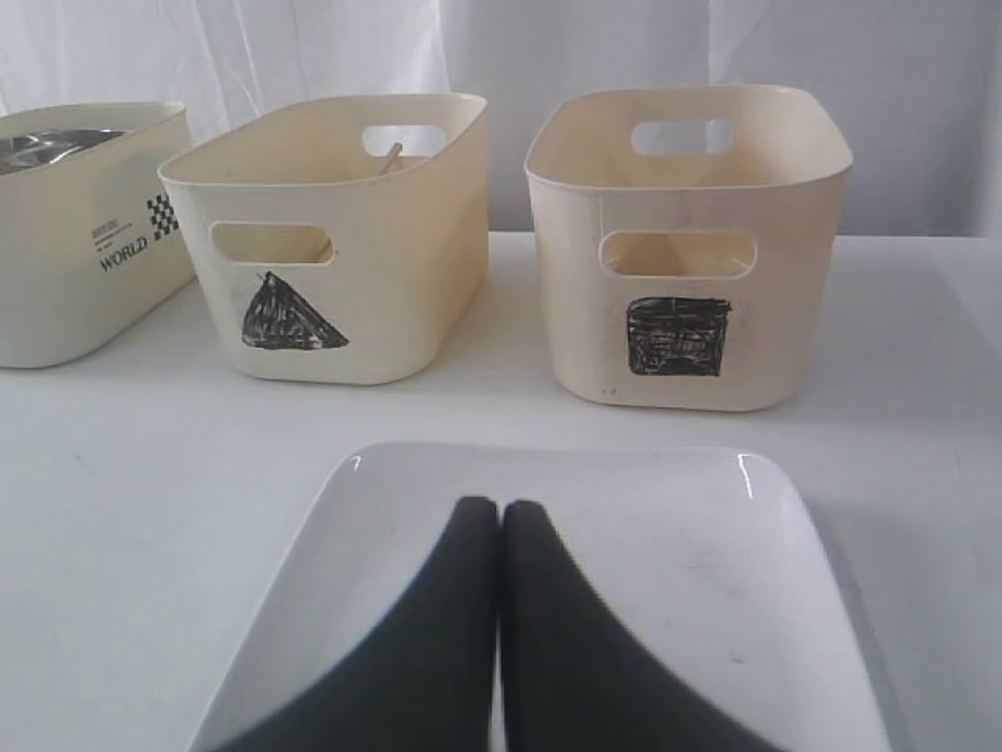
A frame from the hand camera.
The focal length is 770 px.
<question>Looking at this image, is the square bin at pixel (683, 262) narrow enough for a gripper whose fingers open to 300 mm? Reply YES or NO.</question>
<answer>YES</answer>
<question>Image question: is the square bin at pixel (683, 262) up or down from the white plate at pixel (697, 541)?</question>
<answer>up</answer>
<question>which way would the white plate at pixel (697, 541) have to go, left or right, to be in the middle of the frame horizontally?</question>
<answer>left</answer>
